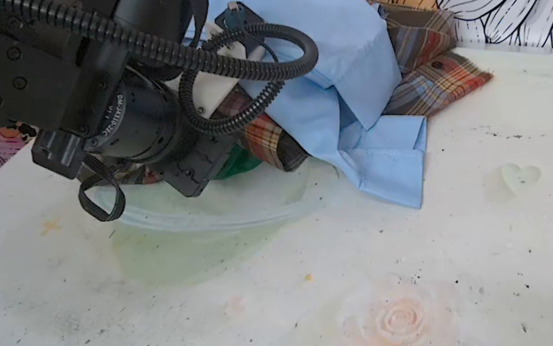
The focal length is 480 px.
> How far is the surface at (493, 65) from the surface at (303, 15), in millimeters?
They're about 207 mm apart.
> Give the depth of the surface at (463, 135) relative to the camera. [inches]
Looks like 16.7 in.
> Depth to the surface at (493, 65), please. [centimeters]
That's 47.4 cm.
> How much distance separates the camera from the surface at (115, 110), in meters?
About 0.324 m from the camera.
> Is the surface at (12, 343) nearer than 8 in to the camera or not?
no
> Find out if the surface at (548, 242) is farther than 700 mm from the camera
no
